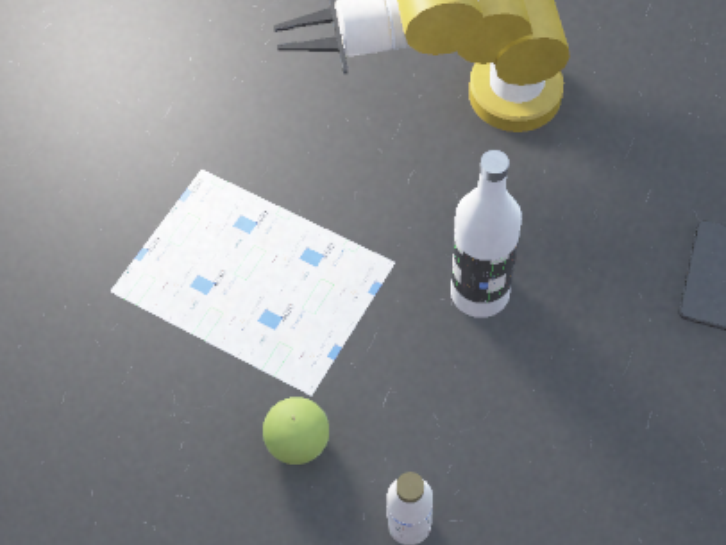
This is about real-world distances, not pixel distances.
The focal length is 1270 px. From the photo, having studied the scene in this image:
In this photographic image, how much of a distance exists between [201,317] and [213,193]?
18.2 centimetres

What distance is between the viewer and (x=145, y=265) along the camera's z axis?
5.402 feet

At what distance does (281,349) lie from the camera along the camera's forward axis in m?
1.58

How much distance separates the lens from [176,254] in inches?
65.07

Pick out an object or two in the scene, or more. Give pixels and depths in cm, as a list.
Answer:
- bottle (410, 508): 137.1 cm

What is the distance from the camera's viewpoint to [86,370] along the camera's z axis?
1580 millimetres

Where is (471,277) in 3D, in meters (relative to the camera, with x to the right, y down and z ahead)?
(0.129, 0.006, 1.512)

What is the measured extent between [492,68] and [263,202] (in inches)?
13.96

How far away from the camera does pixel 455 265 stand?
1.53 m

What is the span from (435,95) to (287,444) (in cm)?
56.6

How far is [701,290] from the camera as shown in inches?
62.88

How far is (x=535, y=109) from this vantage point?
1.70 meters

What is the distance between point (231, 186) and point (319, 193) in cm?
11.8

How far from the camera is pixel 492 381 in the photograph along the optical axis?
1.56 m

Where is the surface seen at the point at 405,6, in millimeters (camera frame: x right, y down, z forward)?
(50, -320, 1511)
